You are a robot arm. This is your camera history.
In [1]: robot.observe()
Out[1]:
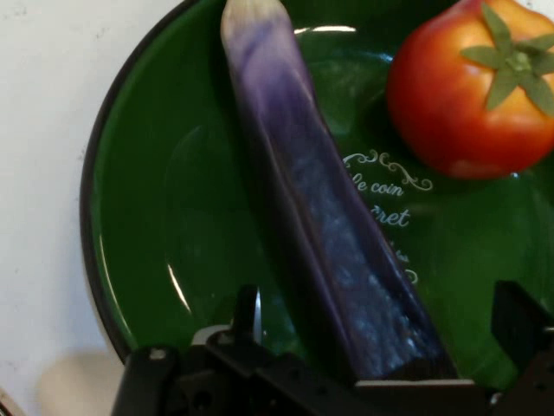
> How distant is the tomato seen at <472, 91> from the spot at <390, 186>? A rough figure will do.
6 centimeters.
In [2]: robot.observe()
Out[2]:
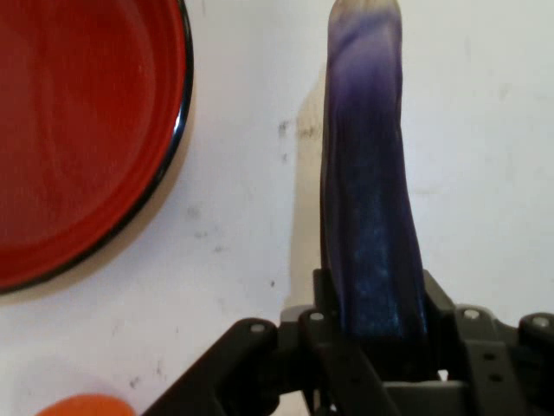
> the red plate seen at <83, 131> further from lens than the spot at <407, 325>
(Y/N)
Y.
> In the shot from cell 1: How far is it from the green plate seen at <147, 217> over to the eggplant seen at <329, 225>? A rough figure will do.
7 centimeters.
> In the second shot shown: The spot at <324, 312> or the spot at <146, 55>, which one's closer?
The spot at <324, 312>.
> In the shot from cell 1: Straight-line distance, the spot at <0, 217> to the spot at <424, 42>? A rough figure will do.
19 centimeters.
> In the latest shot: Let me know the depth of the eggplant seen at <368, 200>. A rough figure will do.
16 centimeters.
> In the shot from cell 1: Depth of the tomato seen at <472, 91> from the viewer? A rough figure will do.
19 centimeters.
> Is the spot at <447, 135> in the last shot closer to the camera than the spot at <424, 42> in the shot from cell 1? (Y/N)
N.
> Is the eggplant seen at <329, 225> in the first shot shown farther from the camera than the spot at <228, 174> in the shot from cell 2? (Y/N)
N.
